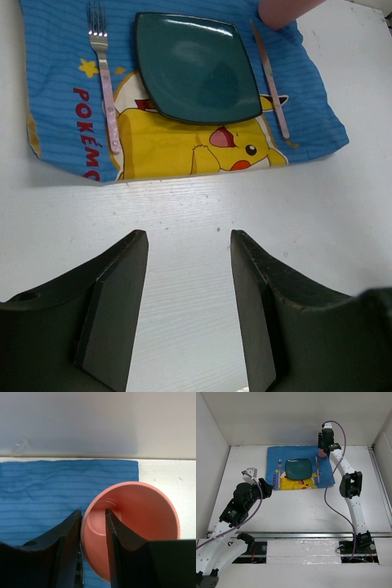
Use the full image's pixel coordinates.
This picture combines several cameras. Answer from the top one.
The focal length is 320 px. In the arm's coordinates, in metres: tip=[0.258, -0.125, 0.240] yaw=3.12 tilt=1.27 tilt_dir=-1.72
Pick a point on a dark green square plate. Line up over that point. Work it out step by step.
Dark green square plate: pixel (198, 69)
Where the gripper would land: (115, 284)
Error right in the image ≈ 0.085 m
Error up in the image ≈ 0.303 m
Image right, in the arm's axes = (cos(yaw), sin(yaw)) = (cos(3.12), sin(3.12)) = (-1.000, 0.022)
Image up, in the arm's axes = (-sin(yaw), cos(yaw)) = (-0.022, -1.000)
Move = error right · image right + error up · image up = 0.085 · (-1.000, 0.022) + 0.303 · (-0.022, -1.000) = (-0.092, -0.301) m
Target = tip + move = (0.258, -0.125) + (-0.092, -0.301) = (0.166, -0.426) m
Distance to move = √((-0.092)² + (-0.301)²) = 0.315 m
Lined up already (within 0.02 m)? 0.315 ≥ 0.02, so no
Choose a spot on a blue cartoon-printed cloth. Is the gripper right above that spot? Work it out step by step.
Blue cartoon-printed cloth: pixel (59, 48)
Where the gripper would land: (115, 284)
Error right in the image ≈ -0.097 m
Error up in the image ≈ 0.273 m
Image right, in the arm's axes = (cos(yaw), sin(yaw)) = (cos(3.12), sin(3.12)) = (-1.000, 0.022)
Image up, in the arm's axes = (-sin(yaw), cos(yaw)) = (-0.022, -1.000)
Move = error right · image right + error up · image up = -0.097 · (-1.000, 0.022) + 0.273 · (-0.022, -1.000) = (0.091, -0.275) m
Target = tip + move = (0.258, -0.125) + (0.091, -0.275) = (0.349, -0.400) m
Distance to move = √(0.091² + (-0.275)²) = 0.290 m
Lined up (within 0.02 m)? 0.290 ≥ 0.02, so no
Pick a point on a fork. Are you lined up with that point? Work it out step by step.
Fork: pixel (105, 82)
Where the gripper would land: (115, 284)
Error right in the image ≈ -0.037 m
Error up in the image ≈ 0.248 m
Image right, in the arm's axes = (cos(yaw), sin(yaw)) = (cos(3.12), sin(3.12)) = (-1.000, 0.022)
Image up, in the arm's axes = (-sin(yaw), cos(yaw)) = (-0.022, -1.000)
Move = error right · image right + error up · image up = -0.037 · (-1.000, 0.022) + 0.248 · (-0.022, -1.000) = (0.032, -0.249) m
Target = tip + move = (0.258, -0.125) + (0.032, -0.249) = (0.290, -0.374) m
Distance to move = √(0.032² + (-0.249)²) = 0.251 m
Lined up (within 0.02 m)? 0.251 ≥ 0.02, so no
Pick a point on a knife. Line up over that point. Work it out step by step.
Knife: pixel (272, 86)
Where the gripper would land: (115, 284)
Error right in the image ≈ 0.223 m
Error up in the image ≈ 0.327 m
Image right, in the arm's axes = (cos(yaw), sin(yaw)) = (cos(3.12), sin(3.12)) = (-1.000, 0.022)
Image up, in the arm's axes = (-sin(yaw), cos(yaw)) = (-0.022, -1.000)
Move = error right · image right + error up · image up = 0.223 · (-1.000, 0.022) + 0.327 · (-0.022, -1.000) = (-0.230, -0.322) m
Target = tip + move = (0.258, -0.125) + (-0.230, -0.322) = (0.028, -0.447) m
Distance to move = √((-0.230)² + (-0.322)²) = 0.396 m
Lined up already (within 0.02 m)? 0.396 ≥ 0.02, so no
